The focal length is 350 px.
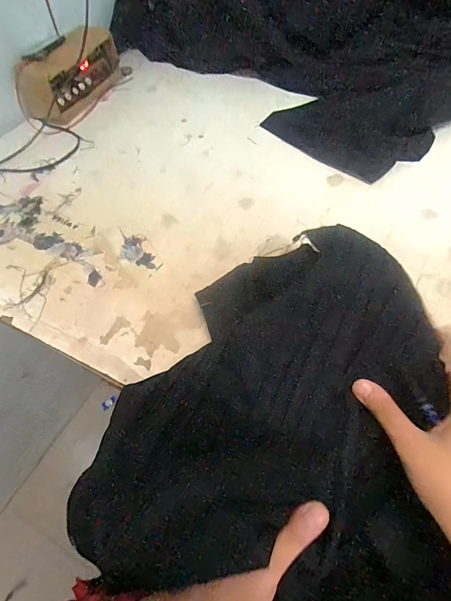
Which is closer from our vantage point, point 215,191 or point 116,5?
point 215,191

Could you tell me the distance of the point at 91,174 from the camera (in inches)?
20.97

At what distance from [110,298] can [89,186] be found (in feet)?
0.681

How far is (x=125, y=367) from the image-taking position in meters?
0.356

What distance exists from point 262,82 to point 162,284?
0.462 meters

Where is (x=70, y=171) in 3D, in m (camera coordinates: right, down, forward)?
(-0.235, -0.196, 0.536)

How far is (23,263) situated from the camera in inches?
17.43

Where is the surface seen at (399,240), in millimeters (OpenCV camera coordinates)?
(211, -72, 430)

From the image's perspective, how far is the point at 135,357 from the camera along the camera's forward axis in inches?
14.39

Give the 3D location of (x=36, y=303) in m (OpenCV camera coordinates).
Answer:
(-0.218, 0.004, 0.410)

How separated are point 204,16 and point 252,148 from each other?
1.193 feet

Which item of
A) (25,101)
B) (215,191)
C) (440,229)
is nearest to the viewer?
(440,229)

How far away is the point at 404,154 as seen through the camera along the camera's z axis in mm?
500

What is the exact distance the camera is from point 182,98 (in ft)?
2.071

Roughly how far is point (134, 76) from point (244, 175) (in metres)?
0.361

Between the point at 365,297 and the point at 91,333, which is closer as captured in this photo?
the point at 365,297

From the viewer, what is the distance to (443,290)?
389 millimetres

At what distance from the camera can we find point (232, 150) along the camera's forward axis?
53.9cm

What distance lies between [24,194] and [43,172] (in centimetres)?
5.0

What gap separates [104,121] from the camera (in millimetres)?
606

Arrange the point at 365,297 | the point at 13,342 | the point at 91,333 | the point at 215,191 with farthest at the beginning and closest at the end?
the point at 13,342
the point at 215,191
the point at 91,333
the point at 365,297

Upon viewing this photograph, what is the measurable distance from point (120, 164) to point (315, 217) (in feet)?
0.992

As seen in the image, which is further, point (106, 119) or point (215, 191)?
point (106, 119)
